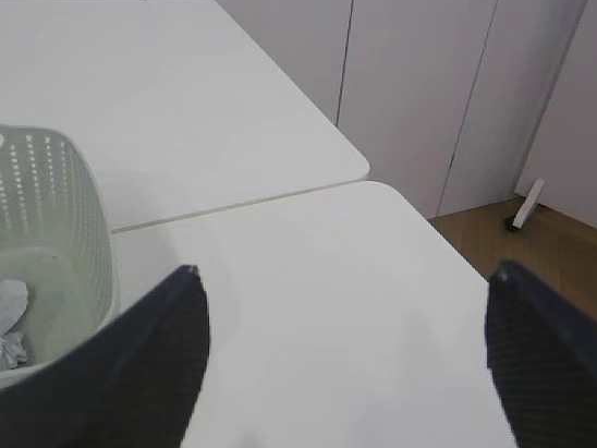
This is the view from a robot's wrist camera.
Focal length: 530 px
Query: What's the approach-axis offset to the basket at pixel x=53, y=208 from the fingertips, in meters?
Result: 0.245 meters.
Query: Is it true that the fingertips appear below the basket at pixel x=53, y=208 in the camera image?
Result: Yes.
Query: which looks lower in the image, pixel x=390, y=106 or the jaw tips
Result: The jaw tips.
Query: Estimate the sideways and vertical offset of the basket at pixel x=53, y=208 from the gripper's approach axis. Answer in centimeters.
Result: Left 20.5 centimeters, down 11.5 centimeters.
